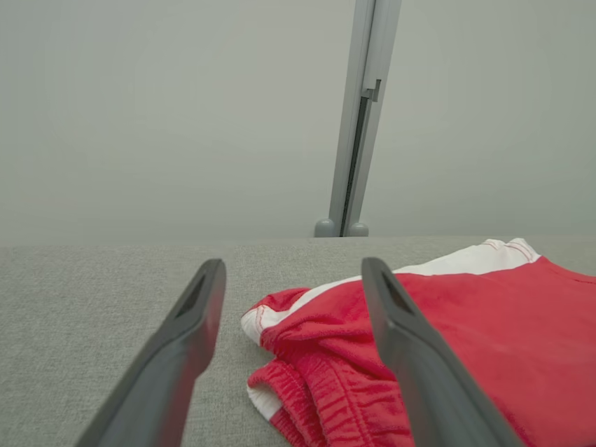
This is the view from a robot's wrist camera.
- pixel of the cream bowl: Not in the image.
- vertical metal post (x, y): (361, 108)
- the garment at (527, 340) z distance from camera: 0.207 m.
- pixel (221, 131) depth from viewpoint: 0.605 m.
